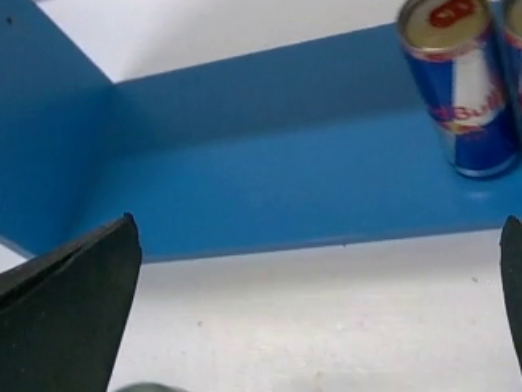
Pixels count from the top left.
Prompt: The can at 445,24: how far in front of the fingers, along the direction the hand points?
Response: It's 18.7 cm.

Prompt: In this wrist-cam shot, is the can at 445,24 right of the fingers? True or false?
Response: true

